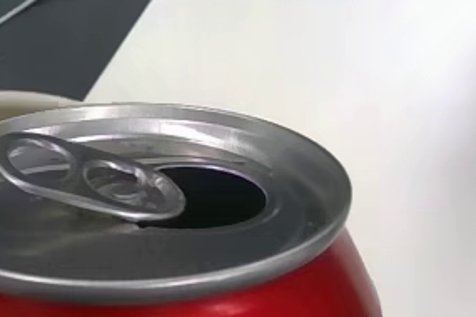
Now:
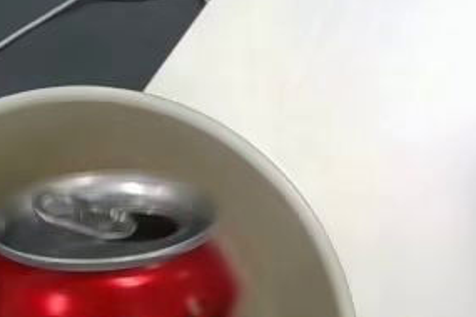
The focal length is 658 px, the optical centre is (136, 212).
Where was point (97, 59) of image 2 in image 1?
[71, 50]
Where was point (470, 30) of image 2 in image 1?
[418, 11]
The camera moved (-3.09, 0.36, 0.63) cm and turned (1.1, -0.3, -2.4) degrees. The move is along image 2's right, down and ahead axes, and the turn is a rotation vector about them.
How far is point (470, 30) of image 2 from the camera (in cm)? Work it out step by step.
In image 1: (418, 11)
Lens distortion: small
With the camera's turn undone = (418, 11) rotated by (-1.1, 0.3, 2.4) degrees = (428, 36)
Shift in x = 428 - 470 = -42 px
Pixels from centre = 428 - 136 = 292 px
Depth = (focal length * move right - pixels from centre * move ahead) / shift = (658 * (-3.09) - 292 * 0.63) / (-42) = (-2033.22 - 183.96) / (-42) = -2217.18 / (-42) = 52.8 cm
